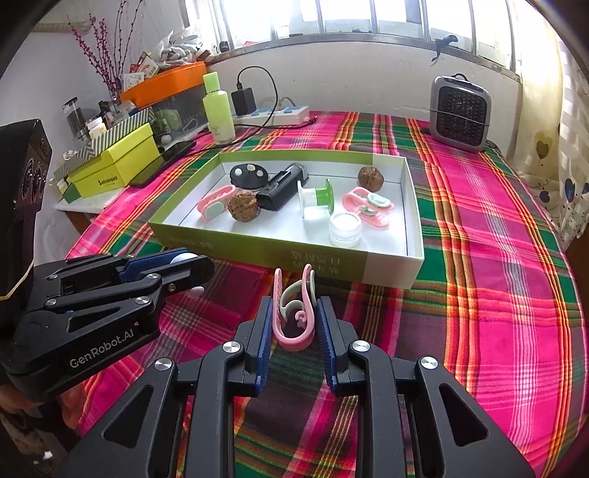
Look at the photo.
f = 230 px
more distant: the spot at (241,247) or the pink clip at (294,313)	The spot at (241,247)
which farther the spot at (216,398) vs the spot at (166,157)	The spot at (166,157)
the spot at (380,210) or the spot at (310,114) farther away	The spot at (310,114)
